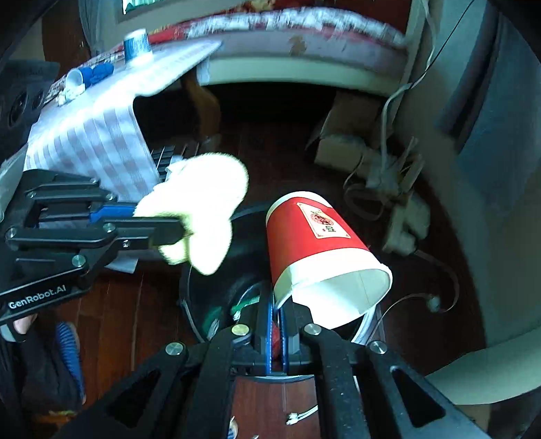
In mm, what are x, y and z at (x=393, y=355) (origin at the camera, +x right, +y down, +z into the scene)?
(46, 50, 57)

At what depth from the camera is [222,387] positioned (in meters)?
0.046

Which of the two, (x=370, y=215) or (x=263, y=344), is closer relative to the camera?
(x=263, y=344)

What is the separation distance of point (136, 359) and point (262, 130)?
0.941 meters

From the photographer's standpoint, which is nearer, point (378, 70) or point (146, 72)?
point (146, 72)

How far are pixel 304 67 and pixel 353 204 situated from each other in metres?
0.504

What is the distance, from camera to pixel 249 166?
2.400ft

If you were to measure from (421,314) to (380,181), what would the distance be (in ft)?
1.476

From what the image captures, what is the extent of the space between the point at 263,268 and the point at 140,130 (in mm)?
343

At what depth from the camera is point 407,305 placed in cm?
43.4

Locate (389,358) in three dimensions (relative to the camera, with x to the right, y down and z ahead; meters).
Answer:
(0.043, 0.049, 0.056)

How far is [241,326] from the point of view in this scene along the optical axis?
0.254 ft

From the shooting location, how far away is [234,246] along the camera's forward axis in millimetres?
343

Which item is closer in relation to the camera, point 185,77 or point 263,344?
point 263,344

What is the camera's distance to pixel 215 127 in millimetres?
671

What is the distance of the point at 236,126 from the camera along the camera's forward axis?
0.905m

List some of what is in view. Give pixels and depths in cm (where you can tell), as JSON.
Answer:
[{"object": "red paper cup", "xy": [318, 244], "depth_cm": 9.8}, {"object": "black bin", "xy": [215, 272]}]

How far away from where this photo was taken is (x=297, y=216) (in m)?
0.121
